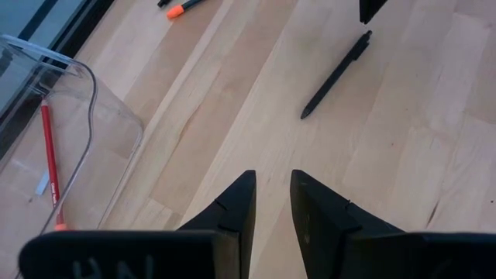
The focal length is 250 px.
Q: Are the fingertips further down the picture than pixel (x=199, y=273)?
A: No
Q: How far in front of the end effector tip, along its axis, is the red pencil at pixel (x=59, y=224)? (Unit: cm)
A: Approximately 13.4cm
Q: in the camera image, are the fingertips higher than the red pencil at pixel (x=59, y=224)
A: Yes
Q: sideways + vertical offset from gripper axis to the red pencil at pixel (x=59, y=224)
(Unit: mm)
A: Left: 226mm, down: 128mm
